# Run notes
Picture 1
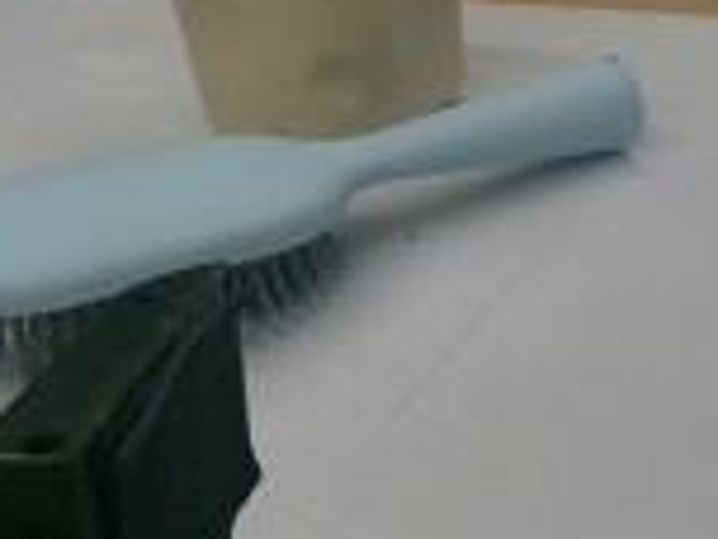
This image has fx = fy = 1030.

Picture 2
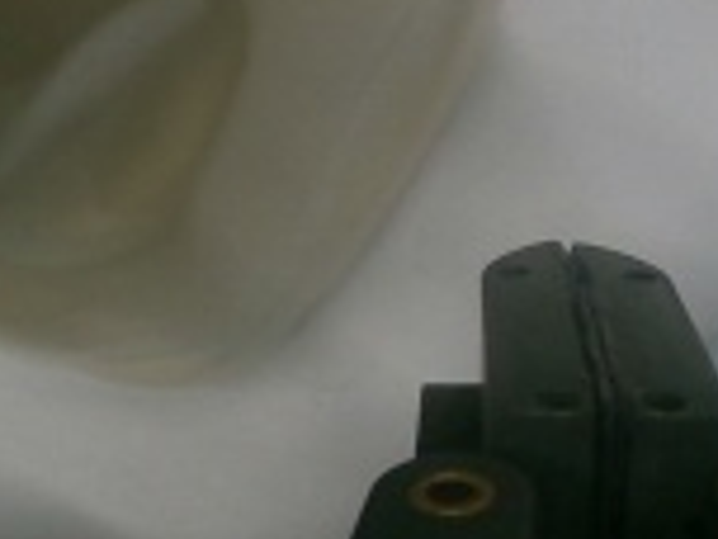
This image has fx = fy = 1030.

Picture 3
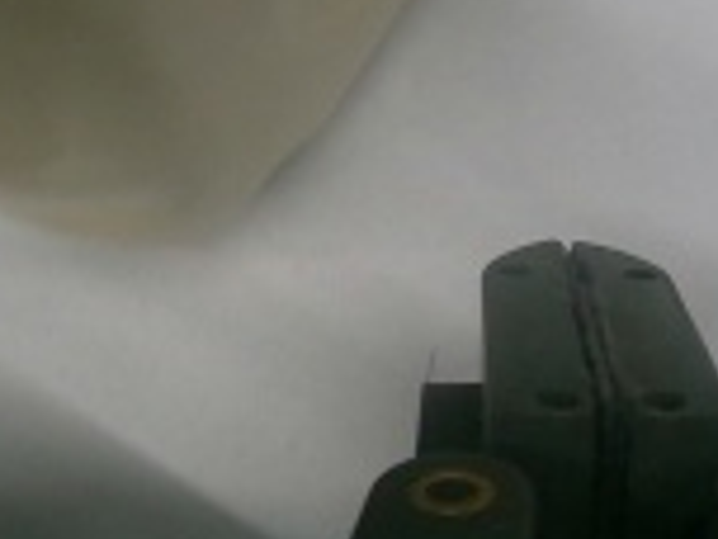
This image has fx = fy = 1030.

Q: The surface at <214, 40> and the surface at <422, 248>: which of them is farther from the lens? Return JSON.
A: {"answer": "surface at <422, 248>"}
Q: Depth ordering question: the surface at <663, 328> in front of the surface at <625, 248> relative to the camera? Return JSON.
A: {"answer": true}
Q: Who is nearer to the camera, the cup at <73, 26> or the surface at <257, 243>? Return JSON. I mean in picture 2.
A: {"answer": "cup at <73, 26>"}
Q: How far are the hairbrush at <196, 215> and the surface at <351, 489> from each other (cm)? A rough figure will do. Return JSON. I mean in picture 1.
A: {"answer_cm": 8}
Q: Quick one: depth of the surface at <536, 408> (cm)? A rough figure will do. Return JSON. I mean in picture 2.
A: {"answer_cm": 8}
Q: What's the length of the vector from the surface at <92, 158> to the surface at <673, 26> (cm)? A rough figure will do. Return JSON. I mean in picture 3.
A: {"answer_cm": 8}
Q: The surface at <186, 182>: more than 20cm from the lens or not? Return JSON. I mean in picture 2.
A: {"answer": false}
